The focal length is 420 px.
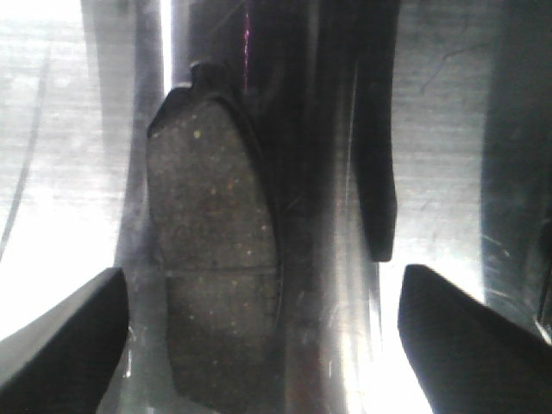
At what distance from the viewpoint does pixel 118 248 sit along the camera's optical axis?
14.1cm

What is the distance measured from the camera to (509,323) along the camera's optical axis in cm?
8.4

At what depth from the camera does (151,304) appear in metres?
0.14

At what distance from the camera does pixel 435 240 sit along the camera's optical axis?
0.14 meters

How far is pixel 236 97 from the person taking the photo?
0.12 m

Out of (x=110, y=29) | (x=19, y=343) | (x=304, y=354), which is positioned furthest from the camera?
(x=304, y=354)

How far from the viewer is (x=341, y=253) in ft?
0.46

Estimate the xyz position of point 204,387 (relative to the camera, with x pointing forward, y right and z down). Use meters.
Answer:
(0.149, -0.021, 0.069)

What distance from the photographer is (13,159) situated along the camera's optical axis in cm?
13.5

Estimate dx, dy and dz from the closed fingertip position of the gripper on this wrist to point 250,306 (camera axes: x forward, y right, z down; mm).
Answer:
(20, -6, 9)

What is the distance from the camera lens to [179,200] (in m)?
0.12

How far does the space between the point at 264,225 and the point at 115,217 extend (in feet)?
0.17

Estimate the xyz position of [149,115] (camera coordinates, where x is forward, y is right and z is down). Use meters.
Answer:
(0.124, -0.034, -0.021)

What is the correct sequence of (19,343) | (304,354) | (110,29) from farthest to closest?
(304,354) → (110,29) → (19,343)

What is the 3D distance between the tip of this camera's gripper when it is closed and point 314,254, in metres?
0.03

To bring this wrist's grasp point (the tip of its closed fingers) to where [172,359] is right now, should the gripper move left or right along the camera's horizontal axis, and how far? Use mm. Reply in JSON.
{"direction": "left", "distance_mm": 31}

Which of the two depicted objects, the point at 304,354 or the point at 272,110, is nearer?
the point at 272,110

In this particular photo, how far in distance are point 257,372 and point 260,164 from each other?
0.258 feet

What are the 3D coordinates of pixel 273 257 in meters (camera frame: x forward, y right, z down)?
(0.134, 0.002, 0.022)

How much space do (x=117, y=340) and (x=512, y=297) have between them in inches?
5.01

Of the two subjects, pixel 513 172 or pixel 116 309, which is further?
pixel 513 172

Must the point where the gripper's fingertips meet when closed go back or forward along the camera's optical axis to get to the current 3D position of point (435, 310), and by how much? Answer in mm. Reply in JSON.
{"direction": "back", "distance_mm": 21}

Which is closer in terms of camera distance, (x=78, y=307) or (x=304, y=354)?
(x=78, y=307)

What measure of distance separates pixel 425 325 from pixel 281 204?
0.174 ft

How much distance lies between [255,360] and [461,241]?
0.08 metres

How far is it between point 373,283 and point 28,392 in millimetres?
110

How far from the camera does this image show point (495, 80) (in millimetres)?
128
